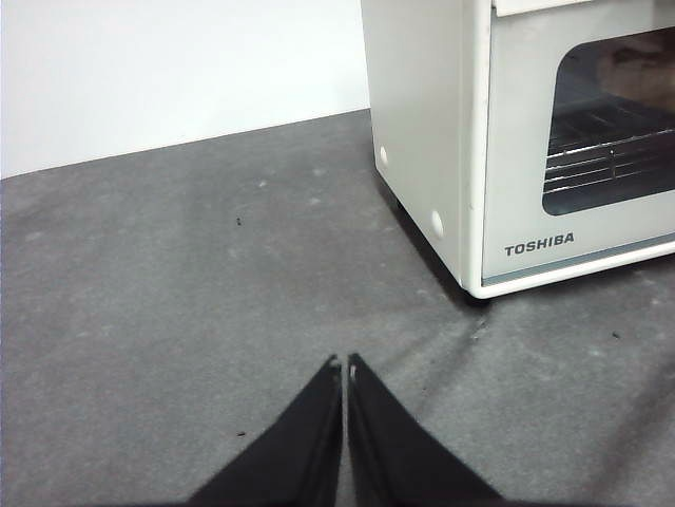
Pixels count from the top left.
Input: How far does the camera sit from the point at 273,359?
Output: Estimated at 30 cm.
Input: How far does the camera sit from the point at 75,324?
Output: Estimated at 35 cm.
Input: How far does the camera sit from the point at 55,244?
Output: Estimated at 46 cm.
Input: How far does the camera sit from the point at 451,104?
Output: Estimated at 24 cm.
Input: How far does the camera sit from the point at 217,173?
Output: Estimated at 56 cm.
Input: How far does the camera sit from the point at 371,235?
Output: Estimated at 41 cm.
